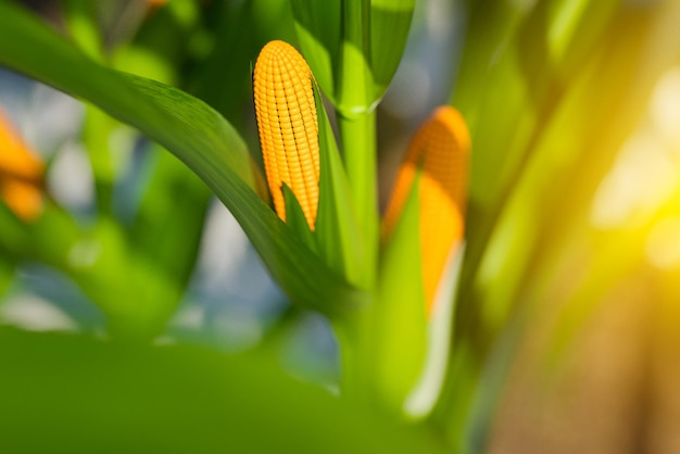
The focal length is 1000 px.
How far does the camera sit from the plant stem seen at 364,181? Give it in meters.

I'd say 0.613 meters.

So how far away from us is the surface at 606,160 in this picture? Give it in meters.

That's 0.805 meters.

Is the green corn leaf seen at 402,306 less than 0.3 meters from the camera? Answer yes or no.

no

